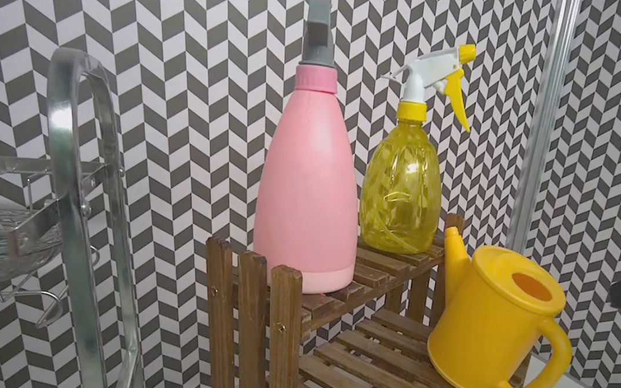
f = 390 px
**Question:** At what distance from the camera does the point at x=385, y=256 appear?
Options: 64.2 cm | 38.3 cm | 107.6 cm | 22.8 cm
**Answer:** 38.3 cm

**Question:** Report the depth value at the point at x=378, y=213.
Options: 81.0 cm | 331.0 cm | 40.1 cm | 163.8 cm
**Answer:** 40.1 cm

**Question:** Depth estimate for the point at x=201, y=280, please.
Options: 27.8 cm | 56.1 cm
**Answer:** 56.1 cm

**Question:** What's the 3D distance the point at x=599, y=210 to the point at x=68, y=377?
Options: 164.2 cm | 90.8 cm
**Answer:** 90.8 cm

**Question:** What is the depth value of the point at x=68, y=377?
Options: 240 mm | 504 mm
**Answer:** 504 mm

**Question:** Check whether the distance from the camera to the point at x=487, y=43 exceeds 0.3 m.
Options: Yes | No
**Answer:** Yes

